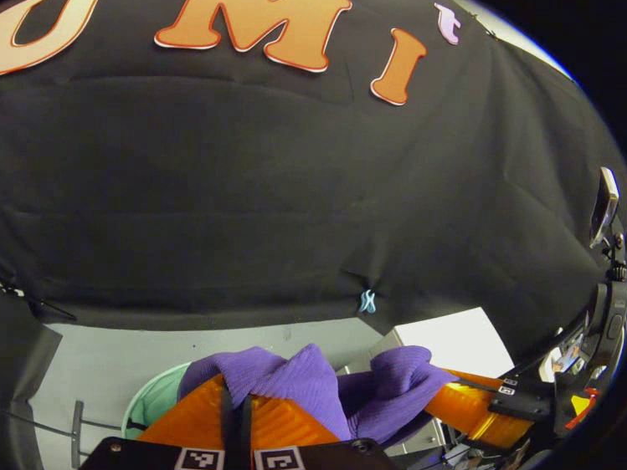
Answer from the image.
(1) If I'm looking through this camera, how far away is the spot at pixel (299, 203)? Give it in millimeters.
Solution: approx. 686 mm
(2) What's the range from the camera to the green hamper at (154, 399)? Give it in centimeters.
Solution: approx. 34.6 cm
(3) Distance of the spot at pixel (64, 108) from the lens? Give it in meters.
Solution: approx. 0.310 m
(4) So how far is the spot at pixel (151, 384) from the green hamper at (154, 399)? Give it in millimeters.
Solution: approx. 54 mm
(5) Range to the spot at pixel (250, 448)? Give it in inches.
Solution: approx. 2.7 in
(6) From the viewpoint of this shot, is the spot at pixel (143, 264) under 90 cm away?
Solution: yes
